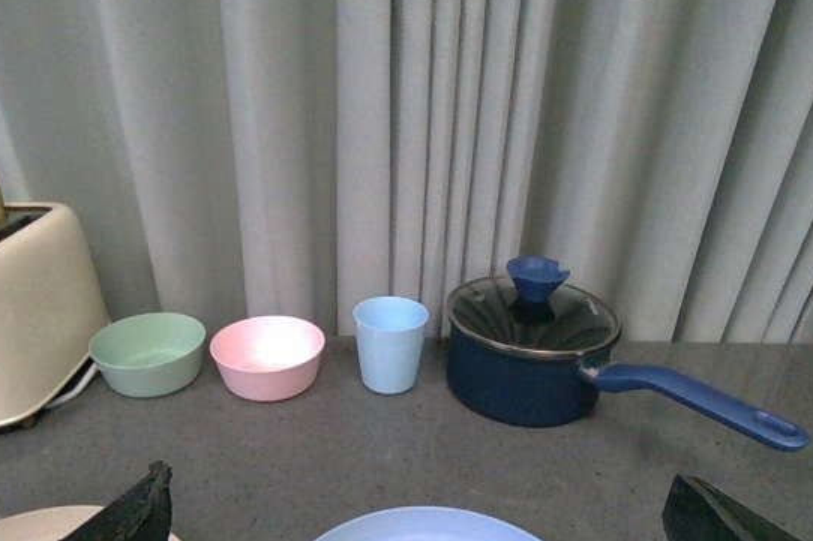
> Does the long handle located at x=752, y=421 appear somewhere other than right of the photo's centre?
no
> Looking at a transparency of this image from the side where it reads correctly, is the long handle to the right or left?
right
